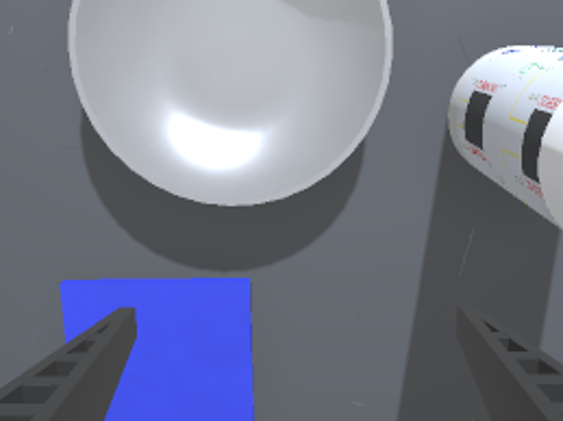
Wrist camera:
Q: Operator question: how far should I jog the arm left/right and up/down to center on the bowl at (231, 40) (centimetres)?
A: 3.1 cm to the left, 6.8 cm up
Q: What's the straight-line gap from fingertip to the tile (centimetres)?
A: 18.9 cm
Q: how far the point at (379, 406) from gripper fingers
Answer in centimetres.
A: 20.9 cm
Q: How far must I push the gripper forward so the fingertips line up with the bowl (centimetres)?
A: 14.9 cm
